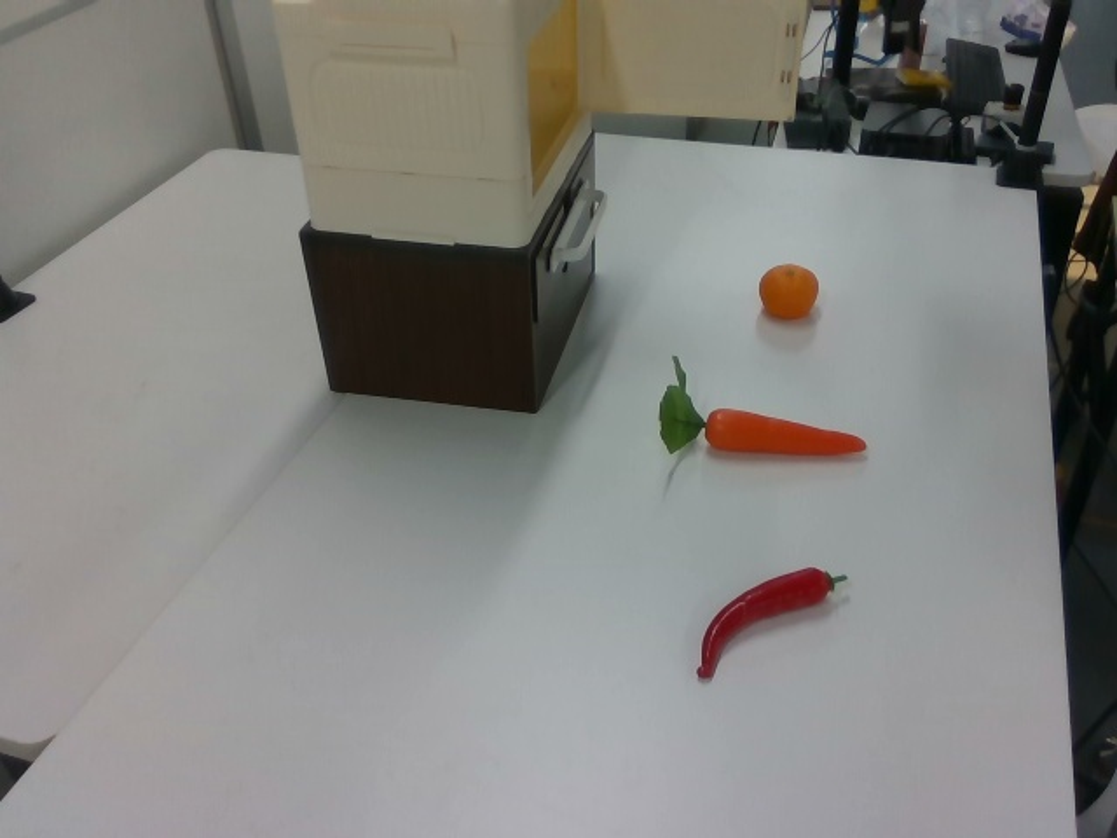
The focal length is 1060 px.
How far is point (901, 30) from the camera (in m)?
1.149
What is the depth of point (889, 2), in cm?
113.9
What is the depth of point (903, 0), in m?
1.097
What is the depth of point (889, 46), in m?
1.163
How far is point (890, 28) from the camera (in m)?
1.153
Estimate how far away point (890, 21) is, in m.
1.148
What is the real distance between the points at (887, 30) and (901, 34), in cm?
1.6
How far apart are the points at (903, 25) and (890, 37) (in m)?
0.018
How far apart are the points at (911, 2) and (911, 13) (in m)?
0.022
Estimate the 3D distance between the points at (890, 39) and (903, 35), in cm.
1.4
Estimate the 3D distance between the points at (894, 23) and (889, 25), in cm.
0.8
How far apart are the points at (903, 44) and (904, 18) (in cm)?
3.5
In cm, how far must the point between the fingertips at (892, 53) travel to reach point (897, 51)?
0.8
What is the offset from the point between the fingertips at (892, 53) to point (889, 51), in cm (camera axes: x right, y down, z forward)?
-0.6, 0.1, -0.7
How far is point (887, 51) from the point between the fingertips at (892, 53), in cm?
1.1
